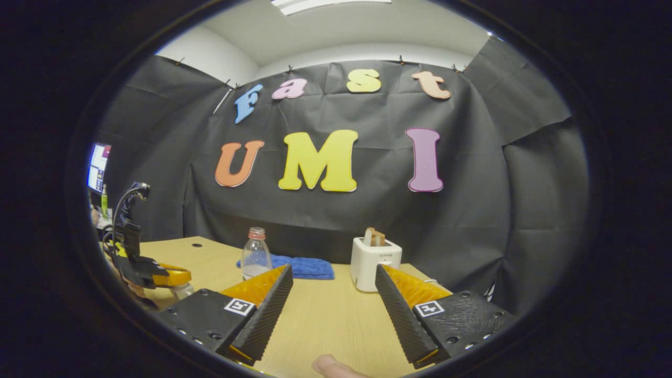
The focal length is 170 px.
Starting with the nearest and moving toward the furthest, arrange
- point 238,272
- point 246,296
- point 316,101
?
1. point 246,296
2. point 238,272
3. point 316,101

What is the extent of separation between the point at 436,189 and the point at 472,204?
0.186 metres

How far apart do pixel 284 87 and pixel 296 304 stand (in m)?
1.320

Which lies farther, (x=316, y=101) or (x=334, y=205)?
(x=316, y=101)

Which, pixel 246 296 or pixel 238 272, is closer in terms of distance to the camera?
pixel 246 296

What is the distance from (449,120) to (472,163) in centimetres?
24.6

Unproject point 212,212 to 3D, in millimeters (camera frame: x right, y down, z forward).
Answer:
(-779, 139, 834)

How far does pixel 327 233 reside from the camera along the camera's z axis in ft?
2.268

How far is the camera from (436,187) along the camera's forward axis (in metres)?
0.579

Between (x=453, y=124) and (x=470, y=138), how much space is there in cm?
10.7

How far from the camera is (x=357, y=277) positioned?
17.94 inches

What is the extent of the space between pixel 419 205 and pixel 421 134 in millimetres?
331

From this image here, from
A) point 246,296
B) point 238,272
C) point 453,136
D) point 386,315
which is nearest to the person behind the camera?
point 246,296

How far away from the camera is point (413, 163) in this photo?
61.5 cm

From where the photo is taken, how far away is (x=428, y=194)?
59.7 cm

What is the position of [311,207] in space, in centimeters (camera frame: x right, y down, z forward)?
(-11.2, 7.3, 72.1)

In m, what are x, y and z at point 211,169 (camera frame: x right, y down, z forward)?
(-0.844, -0.179, 0.889)

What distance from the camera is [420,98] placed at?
642 millimetres

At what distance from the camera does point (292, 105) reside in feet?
2.774

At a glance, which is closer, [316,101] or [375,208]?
[375,208]

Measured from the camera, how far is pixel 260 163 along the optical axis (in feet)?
2.707

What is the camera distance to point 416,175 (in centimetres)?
60.4

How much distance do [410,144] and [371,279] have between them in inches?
23.07
